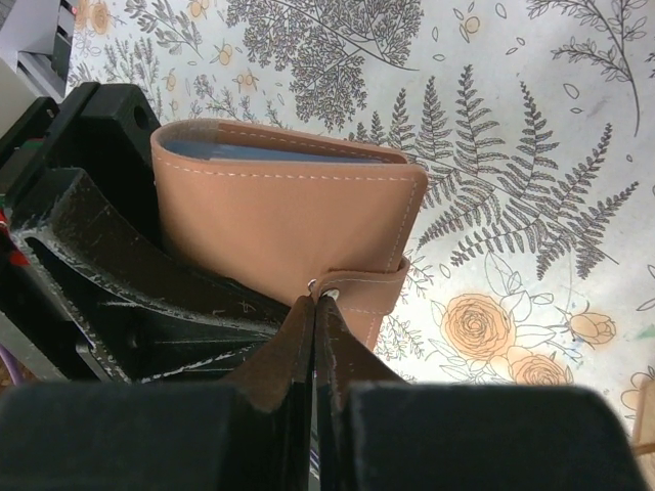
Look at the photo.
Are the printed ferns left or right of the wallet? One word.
Right
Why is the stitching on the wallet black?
The stitching on the wallet is actually light-coloured, not black.
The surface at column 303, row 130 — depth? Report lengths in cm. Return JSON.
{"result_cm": 29.5}
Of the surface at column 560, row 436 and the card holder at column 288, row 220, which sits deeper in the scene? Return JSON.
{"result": "card holder at column 288, row 220"}
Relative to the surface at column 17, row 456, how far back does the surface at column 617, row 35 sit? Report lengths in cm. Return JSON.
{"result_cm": 16.1}
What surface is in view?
A white surface with a botanical print
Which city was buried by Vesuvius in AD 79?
Pompeii was buried when Mount Vesuvius erupted in AD 79.
